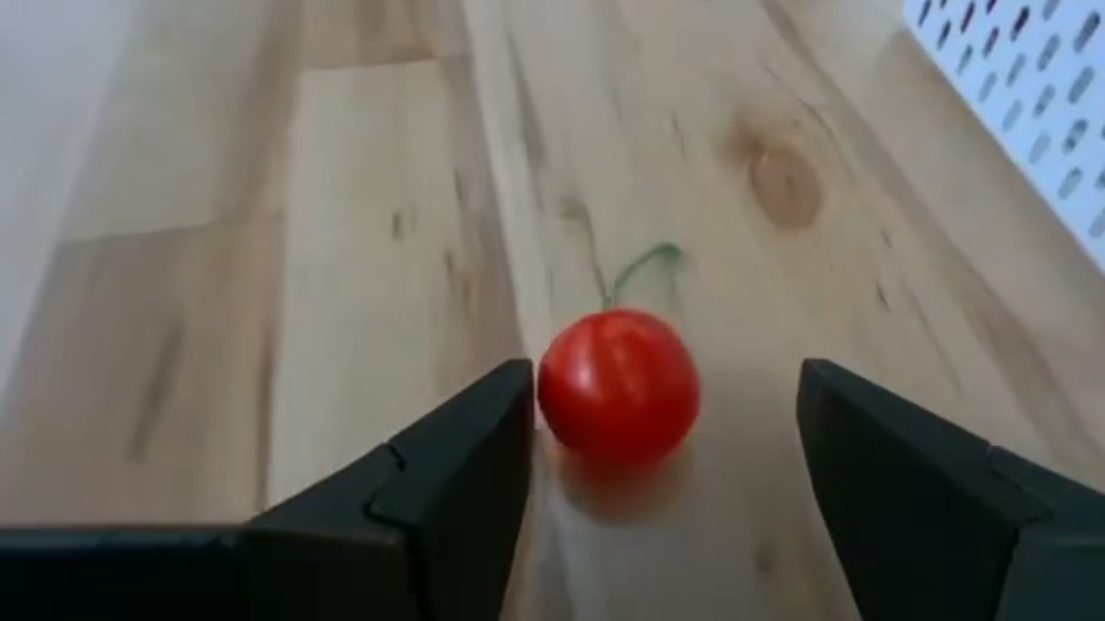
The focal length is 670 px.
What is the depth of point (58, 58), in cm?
16.7
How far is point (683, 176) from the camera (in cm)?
15.6
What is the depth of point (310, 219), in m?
0.141
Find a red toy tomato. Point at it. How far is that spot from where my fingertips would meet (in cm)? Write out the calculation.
Where the fingertips would meet: at (680, 395), depth ≈ 11.0 cm
Red toy tomato: at (617, 378), depth ≈ 9.8 cm
Ahead = object depth − fingertip depth = 9.8 − 11.0 = -1.2 cm
Right of the fingertips ≈ -1.0 cm
Down from the fingertips ≈ -0.4 cm
Straight-line distance = √(ahead² + right² + down²) = √((-1.2)² + (-1.0)² + (-0.4)²) = 1.6 cm
